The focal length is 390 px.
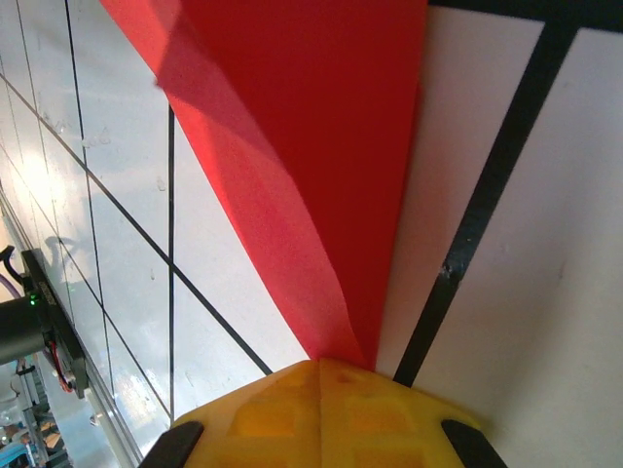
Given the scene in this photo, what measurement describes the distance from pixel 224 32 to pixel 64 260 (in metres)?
0.32

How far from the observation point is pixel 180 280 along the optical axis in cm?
14.8

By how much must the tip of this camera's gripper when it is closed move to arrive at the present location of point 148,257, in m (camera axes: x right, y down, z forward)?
(-0.073, -0.026, 0.075)

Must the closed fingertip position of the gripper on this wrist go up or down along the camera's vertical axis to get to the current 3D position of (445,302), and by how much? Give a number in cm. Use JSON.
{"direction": "up", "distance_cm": 2.3}

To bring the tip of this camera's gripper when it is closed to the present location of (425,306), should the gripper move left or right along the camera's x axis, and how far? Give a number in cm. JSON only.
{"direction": "right", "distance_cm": 1.8}

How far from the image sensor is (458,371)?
67 millimetres

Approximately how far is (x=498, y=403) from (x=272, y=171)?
0.06 metres

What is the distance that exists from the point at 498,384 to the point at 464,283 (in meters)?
0.02

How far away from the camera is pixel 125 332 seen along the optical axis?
229 mm

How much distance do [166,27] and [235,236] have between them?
0.05 meters

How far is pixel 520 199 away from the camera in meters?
0.05

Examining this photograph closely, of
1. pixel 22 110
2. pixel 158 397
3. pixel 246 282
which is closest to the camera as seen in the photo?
pixel 246 282

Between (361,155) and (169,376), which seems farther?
(169,376)

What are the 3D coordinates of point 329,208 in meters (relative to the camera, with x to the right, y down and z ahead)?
(0.003, -0.005, 0.067)

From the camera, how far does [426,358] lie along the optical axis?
0.07m

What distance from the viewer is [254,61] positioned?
65mm

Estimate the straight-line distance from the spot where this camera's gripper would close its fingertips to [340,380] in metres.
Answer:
0.02

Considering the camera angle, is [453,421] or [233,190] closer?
[453,421]

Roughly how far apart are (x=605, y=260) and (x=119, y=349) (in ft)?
0.89

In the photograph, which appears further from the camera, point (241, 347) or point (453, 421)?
point (241, 347)

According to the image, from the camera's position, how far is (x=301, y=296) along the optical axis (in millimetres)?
83

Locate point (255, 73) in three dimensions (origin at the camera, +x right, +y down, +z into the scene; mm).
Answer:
(-10, -28, 66)

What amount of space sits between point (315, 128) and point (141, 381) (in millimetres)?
220

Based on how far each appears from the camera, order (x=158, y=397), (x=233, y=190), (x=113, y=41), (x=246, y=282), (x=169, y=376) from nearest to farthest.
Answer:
(x=233, y=190) < (x=246, y=282) < (x=113, y=41) < (x=169, y=376) < (x=158, y=397)

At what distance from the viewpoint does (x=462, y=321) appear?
64 mm

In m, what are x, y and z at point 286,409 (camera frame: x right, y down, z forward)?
(-0.004, 0.030, 0.068)

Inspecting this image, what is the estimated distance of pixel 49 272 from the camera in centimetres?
40.6
